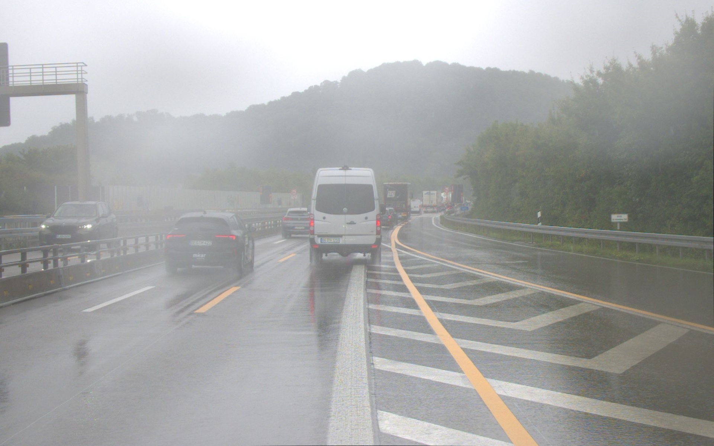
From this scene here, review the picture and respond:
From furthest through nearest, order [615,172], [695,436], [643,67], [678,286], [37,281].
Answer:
[615,172]
[643,67]
[678,286]
[37,281]
[695,436]

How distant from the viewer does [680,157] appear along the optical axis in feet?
152

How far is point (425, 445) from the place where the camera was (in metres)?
8.25

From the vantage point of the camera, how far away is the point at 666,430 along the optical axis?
355 inches

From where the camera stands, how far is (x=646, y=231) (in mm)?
41081

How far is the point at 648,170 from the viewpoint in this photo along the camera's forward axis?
48654 mm

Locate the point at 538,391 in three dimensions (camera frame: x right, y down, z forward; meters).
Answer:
(1.55, 1.45, 10.73)

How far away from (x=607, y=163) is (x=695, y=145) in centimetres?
1441

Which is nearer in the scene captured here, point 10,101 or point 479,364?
point 479,364

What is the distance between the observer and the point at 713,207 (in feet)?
140

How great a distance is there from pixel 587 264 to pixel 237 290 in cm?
2071

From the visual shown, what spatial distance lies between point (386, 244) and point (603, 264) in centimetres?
1061

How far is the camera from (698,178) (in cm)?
4454

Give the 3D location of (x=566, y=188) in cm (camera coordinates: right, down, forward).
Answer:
(1088, -154, 6531)

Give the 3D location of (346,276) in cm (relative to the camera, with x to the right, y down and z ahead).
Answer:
(-23, 154, 3381)

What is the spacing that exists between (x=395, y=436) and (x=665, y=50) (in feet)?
131

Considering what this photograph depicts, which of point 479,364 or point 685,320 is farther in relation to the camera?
point 685,320

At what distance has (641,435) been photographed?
28.1 ft

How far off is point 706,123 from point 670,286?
5949 millimetres

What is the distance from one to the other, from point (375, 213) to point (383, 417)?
24.4m

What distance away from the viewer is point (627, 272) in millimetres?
41140

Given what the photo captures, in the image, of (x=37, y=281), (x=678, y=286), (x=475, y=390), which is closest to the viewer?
(x=475, y=390)

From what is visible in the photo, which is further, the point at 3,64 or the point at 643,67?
the point at 3,64
